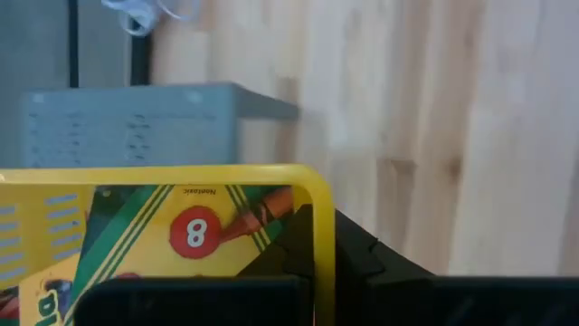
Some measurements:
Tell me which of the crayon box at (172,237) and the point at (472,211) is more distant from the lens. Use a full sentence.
From the camera's viewpoint, the farther of the crayon box at (172,237) and the point at (472,211) is the point at (472,211).
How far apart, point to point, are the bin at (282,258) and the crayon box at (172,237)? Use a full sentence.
Measured in 3D, the distance from the bin at (282,258) to the crayon box at (172,237) is 3.6 inches.
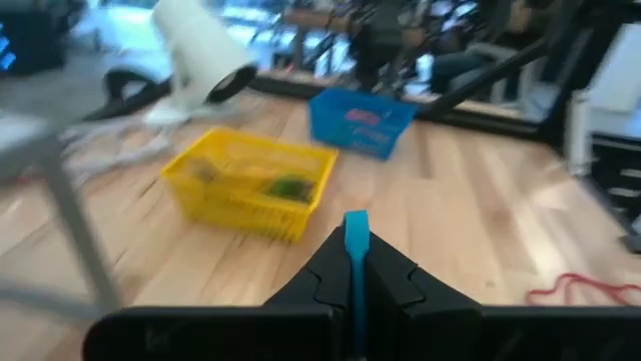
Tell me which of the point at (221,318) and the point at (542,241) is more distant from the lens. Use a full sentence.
From the camera's viewpoint, the farther of the point at (221,318) and the point at (542,241) is the point at (542,241).
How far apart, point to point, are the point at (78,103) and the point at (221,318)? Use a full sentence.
Measured in 3D, the distance from the point at (78,103) to the point at (221,318) is 126.1 inches.
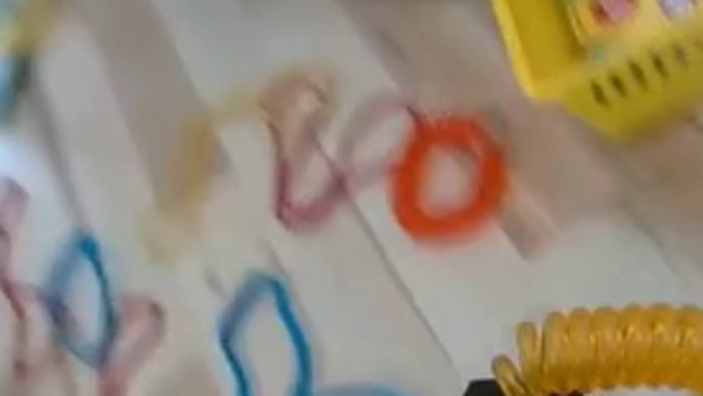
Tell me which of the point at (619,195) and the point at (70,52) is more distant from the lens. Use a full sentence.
From the camera's viewpoint, the farther of the point at (619,195) and the point at (70,52) is the point at (70,52).
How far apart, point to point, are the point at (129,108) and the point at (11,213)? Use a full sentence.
Measured in 3D, the distance from the point at (129,108) to the point at (11,213) is 3.9 inches.
